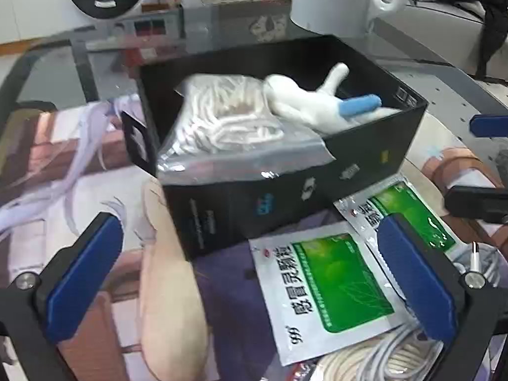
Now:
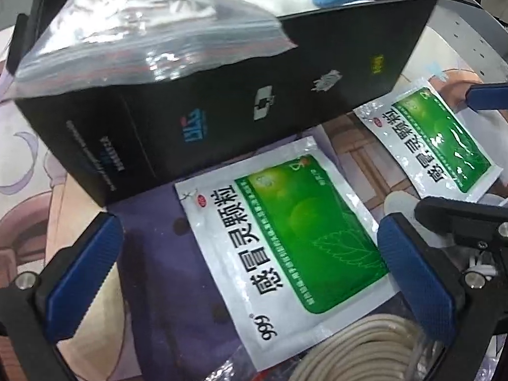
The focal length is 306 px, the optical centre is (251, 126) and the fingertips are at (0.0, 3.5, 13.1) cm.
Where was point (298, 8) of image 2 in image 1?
[330, 120]
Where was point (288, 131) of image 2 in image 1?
[322, 206]
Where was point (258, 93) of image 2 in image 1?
[306, 182]
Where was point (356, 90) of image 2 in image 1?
[370, 174]
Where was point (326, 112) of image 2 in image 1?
[349, 192]
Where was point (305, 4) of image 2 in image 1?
[334, 116]
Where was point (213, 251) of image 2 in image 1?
[269, 287]
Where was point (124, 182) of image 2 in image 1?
[210, 242]
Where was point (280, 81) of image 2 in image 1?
[322, 176]
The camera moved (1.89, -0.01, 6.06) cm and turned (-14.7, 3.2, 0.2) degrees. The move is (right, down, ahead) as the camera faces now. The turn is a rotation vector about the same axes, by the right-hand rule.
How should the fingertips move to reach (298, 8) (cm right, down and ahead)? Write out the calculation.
Match in image 1: (330, 120)
Lens distortion: too large to triangulate
Depth ≈ 14.3 cm
Right of the camera ≈ 2.4 cm
Down from the camera ≈ -5.9 cm
Offset = (right, down, depth) − fingertips = (2.4, -5.9, 14.3) − (0.0, 3.5, 13.1) = (2.4, -9.4, 1.2) cm
Between the fingers? no
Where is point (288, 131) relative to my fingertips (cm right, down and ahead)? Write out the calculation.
Match in image 1: (322, 206)
Lens distortion: too large to triangulate
Depth ≈ 14.8 cm
Right of the camera = (x − centre x) × depth / focal length = (288 − 251) × 14.8 / 306 = 1.8 cm
Down from the camera = (y − centre y) × depth / focal length = (131 − 126) × 14.8 / 306 = 0.2 cm
Offset = (right, down, depth) − fingertips = (1.8, 0.2, 14.8) − (0.0, 3.5, 13.1) = (1.8, -3.3, 1.7) cm
Between the fingers? no
